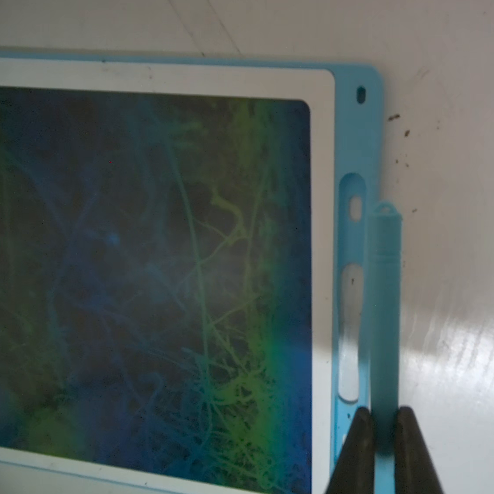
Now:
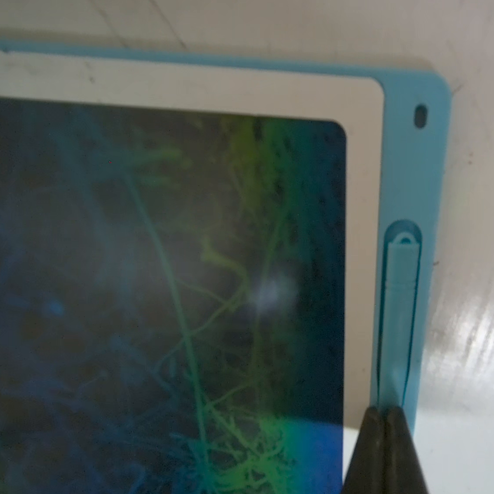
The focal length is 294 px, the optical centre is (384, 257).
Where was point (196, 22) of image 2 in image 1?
[248, 36]
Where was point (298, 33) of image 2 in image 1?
[313, 40]
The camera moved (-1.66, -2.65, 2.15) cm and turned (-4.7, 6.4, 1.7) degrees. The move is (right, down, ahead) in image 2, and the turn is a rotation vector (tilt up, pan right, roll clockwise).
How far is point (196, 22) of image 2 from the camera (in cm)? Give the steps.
Same point in image 1: (248, 36)
Lens distortion: small, but non-square pixels can throw off triangulation
Estimated depth ≈ 6.5 cm
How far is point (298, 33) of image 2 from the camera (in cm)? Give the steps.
Same point in image 1: (313, 40)
Lens distortion: small, but non-square pixels can throw off triangulation
Estimated depth ≈ 6.6 cm
